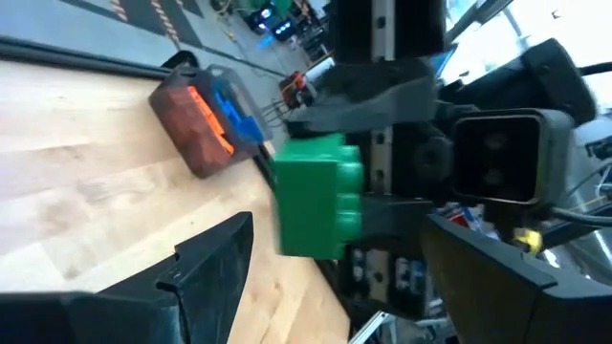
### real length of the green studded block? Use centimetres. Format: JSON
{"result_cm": 4.1}

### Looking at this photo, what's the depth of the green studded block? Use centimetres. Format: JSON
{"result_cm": 9.5}

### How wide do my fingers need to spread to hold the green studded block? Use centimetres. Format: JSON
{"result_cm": 2.7}

